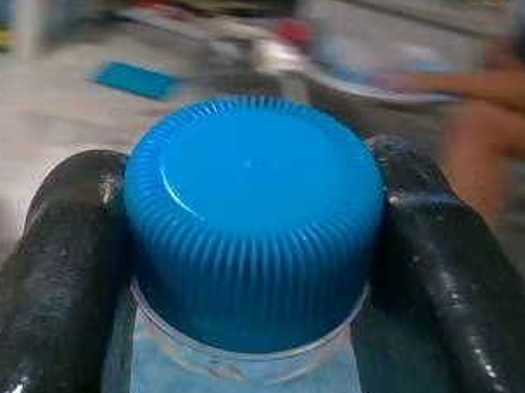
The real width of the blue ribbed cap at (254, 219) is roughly 27 mm.
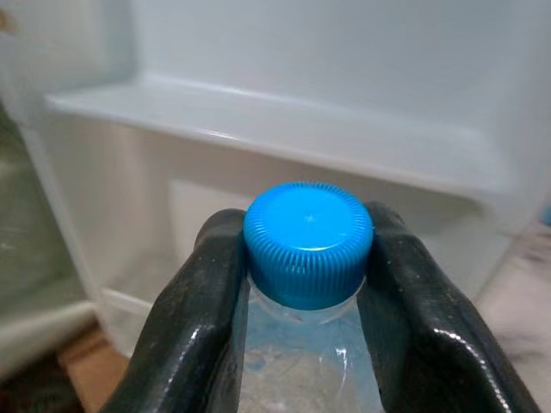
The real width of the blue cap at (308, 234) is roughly 28 mm.
